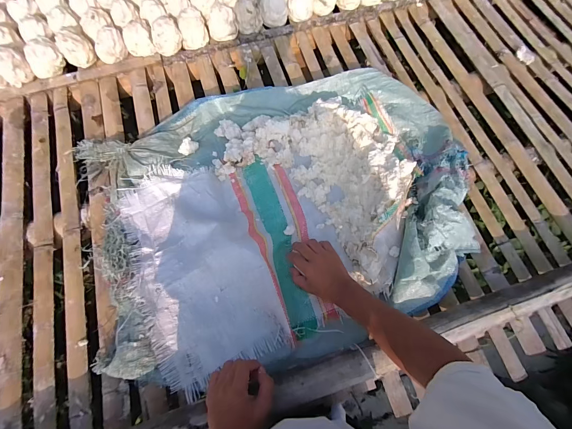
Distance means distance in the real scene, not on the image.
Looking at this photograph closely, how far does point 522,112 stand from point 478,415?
88.0 centimetres

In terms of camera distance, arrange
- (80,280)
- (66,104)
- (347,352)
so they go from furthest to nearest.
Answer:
(66,104) > (80,280) > (347,352)

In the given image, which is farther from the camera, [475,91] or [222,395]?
[475,91]

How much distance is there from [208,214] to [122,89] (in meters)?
0.518

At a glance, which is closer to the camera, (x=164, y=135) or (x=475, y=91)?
(x=164, y=135)

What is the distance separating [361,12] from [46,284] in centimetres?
115.8

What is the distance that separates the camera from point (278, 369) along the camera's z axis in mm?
535

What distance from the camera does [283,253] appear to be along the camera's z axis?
66.3 centimetres

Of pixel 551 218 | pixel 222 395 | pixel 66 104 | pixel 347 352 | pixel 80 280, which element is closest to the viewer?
pixel 222 395

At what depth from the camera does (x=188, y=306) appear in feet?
2.011

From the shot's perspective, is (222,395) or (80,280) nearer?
(222,395)

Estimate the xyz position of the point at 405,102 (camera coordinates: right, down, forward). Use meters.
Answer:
(0.324, -0.302, 0.794)

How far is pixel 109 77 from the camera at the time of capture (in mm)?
847

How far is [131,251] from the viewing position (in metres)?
0.631

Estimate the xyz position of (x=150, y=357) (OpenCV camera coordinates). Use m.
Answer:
(-0.260, 0.273, 0.561)

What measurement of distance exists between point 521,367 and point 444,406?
0.433 meters

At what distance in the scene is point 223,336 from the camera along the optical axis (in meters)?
0.601

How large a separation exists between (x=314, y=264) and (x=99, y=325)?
0.454 meters

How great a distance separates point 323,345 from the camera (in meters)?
0.573

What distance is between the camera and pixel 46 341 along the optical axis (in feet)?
1.940

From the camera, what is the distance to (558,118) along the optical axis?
2.666 feet

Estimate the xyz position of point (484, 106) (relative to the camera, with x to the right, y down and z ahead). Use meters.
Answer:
(0.570, -0.308, 0.840)

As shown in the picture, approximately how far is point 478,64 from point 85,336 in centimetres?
123.5
